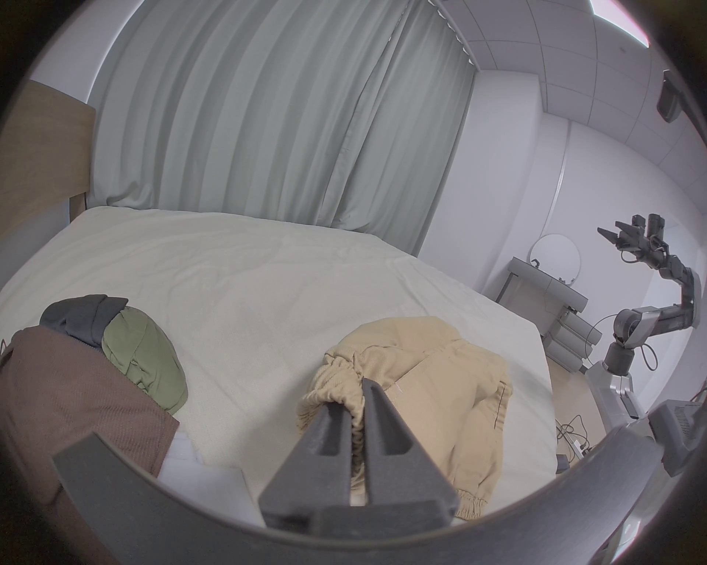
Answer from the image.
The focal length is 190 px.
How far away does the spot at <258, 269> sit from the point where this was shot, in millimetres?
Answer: 447
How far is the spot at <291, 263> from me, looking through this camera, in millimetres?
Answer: 548
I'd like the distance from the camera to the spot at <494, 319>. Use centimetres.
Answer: 65.9
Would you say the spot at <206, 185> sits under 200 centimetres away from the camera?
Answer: yes
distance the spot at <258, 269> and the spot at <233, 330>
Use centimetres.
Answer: 22.5
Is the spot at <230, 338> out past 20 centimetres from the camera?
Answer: yes
